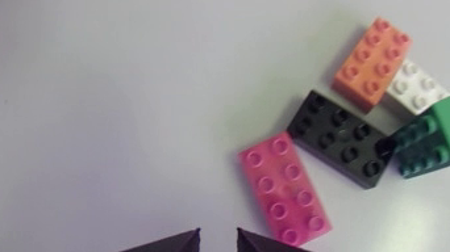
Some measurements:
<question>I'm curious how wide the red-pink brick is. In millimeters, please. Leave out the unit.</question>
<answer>32</answer>
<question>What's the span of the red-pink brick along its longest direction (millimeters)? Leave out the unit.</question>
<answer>62</answer>
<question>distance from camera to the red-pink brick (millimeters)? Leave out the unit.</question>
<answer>165</answer>
